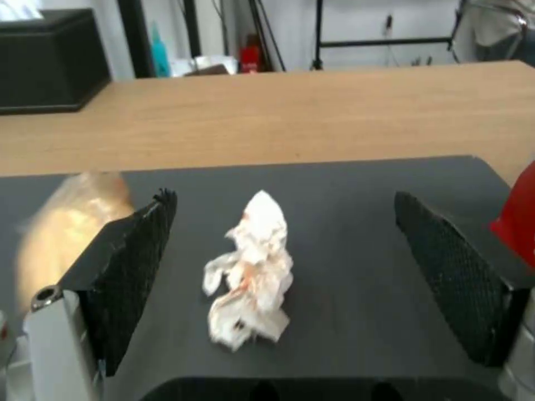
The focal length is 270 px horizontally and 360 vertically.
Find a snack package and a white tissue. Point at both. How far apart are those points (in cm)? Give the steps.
Snack package: pixel (88, 201), depth ≈ 17.7 cm
White tissue: pixel (255, 270), depth ≈ 18.2 cm
Offset across the image ≈ 11.6 cm
Depth offset = 18.2 − 17.7 = 0.5 cm
Straight-line distance = √(offset across the image² + depth offset²) = √(11.6² + 0.5²) = 11.6 cm
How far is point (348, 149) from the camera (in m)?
0.324
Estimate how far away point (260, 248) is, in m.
0.185
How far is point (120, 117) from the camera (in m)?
0.398
